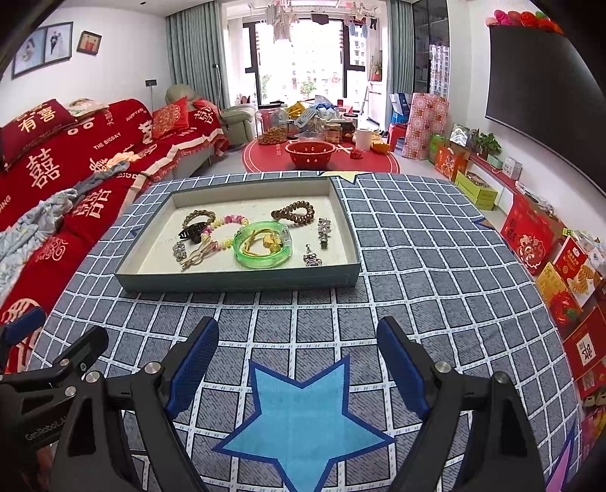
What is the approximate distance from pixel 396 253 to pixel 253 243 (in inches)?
7.32

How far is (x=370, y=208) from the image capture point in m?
0.362

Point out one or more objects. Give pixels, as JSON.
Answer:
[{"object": "large dark wall-mounted television", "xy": [541, 98]}]

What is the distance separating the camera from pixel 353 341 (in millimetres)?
196

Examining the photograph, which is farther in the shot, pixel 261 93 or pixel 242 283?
pixel 261 93

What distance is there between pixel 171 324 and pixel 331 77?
193.22 inches

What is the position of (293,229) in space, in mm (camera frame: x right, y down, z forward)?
(-4, -41, 319)

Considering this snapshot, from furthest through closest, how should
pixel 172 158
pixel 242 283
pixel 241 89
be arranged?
pixel 241 89 > pixel 172 158 > pixel 242 283

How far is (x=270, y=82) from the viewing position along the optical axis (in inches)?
140.13

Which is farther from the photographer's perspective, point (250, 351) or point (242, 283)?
point (242, 283)

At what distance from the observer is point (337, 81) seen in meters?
3.530

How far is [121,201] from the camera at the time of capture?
33.07 inches

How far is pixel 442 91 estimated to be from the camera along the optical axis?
67.14 inches

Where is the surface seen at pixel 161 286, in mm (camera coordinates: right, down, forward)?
(-154, 32, 234)

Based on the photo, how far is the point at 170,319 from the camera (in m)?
0.219

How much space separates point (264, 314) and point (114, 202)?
103.8cm

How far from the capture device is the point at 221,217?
354 mm

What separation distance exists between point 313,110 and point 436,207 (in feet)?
3.570
